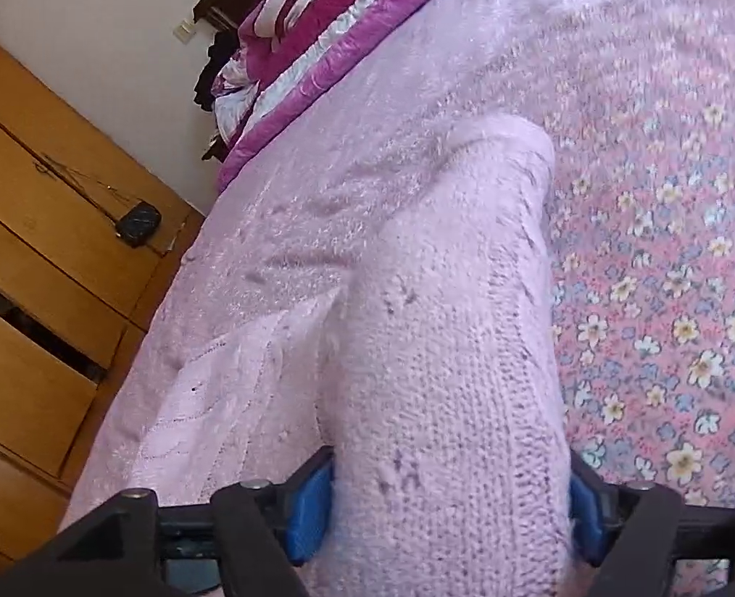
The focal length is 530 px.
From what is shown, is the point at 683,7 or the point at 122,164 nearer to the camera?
the point at 683,7

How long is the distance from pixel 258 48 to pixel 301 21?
323 mm

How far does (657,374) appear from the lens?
0.149 metres

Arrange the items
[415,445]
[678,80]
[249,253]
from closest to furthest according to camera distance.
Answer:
[415,445] → [678,80] → [249,253]

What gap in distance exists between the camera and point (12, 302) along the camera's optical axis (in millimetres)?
1804

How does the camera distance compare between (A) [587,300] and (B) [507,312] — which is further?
(A) [587,300]

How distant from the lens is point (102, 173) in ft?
8.119

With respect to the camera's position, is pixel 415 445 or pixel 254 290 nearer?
pixel 415 445

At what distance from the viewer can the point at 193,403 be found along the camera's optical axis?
0.287 meters

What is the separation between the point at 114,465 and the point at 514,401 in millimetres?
642

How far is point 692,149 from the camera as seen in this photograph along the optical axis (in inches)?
7.42

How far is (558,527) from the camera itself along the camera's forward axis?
92 millimetres

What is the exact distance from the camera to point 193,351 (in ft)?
2.016

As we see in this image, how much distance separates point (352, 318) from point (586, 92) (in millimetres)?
215

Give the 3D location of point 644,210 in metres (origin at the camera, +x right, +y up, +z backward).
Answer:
(0.106, 0.036, -0.189)

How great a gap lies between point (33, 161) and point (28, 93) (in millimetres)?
440

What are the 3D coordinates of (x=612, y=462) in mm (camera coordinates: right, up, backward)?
(73, -49, -146)

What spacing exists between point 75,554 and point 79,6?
2822mm

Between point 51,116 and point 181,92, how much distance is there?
74.5cm

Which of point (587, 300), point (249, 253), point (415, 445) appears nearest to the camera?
point (415, 445)

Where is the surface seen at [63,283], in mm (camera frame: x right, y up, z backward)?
(-1333, 82, -2099)

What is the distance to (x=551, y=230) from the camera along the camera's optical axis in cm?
22.7

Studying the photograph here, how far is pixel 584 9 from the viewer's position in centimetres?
38.0
